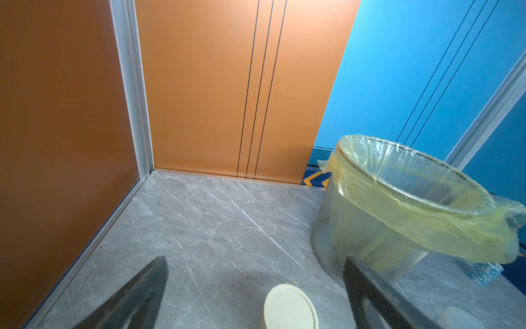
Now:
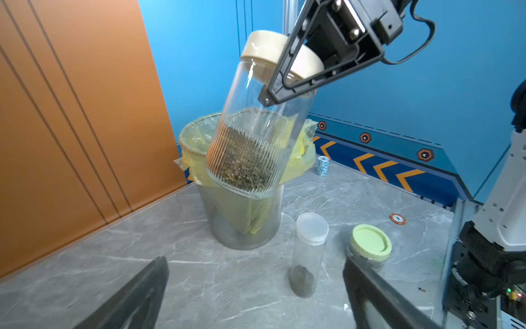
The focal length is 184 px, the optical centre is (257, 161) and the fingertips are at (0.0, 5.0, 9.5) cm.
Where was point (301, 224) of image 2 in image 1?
[451, 319]
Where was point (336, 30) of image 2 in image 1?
out of view
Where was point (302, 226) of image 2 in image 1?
[451, 322]
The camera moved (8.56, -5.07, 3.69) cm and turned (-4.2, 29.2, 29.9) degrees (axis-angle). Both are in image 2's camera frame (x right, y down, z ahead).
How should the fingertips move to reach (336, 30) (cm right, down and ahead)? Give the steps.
In image 1: out of view, so can't triangulate
Depth ≈ 13.5 cm
Right of the camera ≈ 5.8 cm
Down from the camera ≈ -9.0 cm
From the fingertips = (right, down, depth) − fingertips = (5.8, -9.0, 13.5) − (0.0, 5.0, 9.5) = (5.8, -14.0, 4.0) cm
Between the fingers? no
